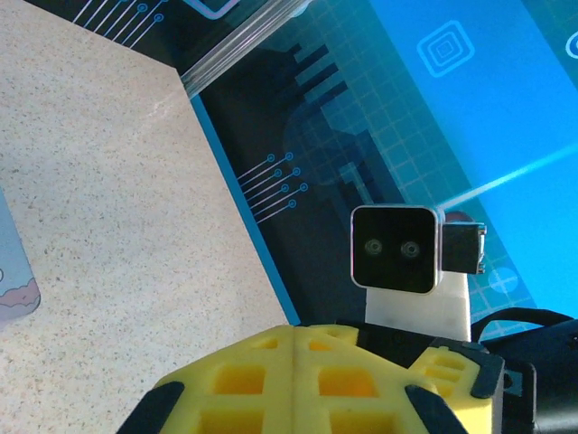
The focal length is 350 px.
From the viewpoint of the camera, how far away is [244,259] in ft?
2.193

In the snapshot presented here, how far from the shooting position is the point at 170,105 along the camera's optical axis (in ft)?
2.273

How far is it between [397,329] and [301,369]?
11.3cm

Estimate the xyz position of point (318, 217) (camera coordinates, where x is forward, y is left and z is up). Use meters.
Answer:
(0.725, -0.061, -0.002)

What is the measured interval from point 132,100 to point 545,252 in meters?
0.732

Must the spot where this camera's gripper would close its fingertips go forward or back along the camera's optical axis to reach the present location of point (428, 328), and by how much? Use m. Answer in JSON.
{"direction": "forward", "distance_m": 0.073}

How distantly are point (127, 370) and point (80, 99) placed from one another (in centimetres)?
38.1

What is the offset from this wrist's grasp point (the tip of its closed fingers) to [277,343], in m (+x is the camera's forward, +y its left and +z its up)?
(-0.013, 0.004, 0.005)

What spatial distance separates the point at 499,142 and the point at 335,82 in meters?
0.317

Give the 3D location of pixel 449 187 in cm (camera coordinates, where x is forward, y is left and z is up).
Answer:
(61.9, -28.3, 5.1)

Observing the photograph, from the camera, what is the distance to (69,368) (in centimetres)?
33.7

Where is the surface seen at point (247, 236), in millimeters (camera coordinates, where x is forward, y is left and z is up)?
(713, 83, -40)

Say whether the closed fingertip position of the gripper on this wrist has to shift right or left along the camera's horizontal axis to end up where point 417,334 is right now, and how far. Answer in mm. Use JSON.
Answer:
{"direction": "right", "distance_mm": 58}

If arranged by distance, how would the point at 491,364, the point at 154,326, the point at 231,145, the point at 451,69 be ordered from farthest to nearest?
the point at 231,145
the point at 451,69
the point at 154,326
the point at 491,364

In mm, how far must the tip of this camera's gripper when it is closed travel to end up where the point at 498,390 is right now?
71

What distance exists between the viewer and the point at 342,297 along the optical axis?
2.334 feet

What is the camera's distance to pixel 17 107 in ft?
1.363

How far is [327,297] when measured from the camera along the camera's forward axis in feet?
2.380

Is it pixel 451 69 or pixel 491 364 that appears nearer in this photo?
pixel 491 364

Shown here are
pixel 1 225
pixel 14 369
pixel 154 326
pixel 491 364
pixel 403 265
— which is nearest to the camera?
pixel 491 364

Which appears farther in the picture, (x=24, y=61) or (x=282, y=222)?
(x=282, y=222)

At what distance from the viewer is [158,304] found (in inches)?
18.03

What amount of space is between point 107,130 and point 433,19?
1.892 feet

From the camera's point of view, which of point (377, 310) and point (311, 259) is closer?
point (377, 310)

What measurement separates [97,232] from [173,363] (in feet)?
0.614

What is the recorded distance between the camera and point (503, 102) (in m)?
0.575

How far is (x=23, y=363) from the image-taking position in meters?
0.309
